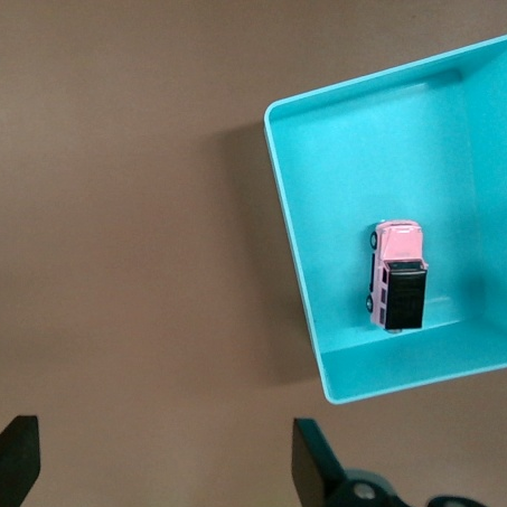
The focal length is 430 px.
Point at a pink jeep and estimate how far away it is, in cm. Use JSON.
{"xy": [398, 274], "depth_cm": 48.3}
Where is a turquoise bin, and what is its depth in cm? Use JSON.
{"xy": [431, 140], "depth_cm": 49.0}
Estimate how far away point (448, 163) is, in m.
0.50
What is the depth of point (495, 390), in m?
0.57
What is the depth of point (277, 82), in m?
0.48
